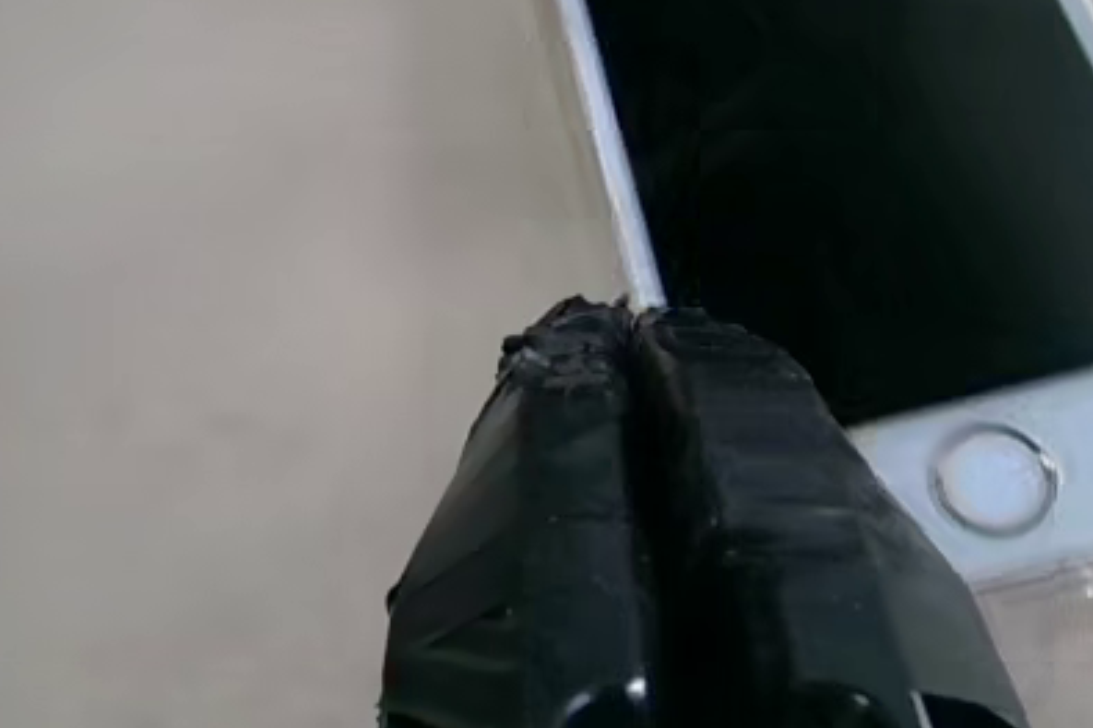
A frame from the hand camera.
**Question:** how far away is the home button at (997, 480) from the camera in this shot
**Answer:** Around 4.2 inches.

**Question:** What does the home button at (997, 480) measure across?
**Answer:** Around 0.4 inches.

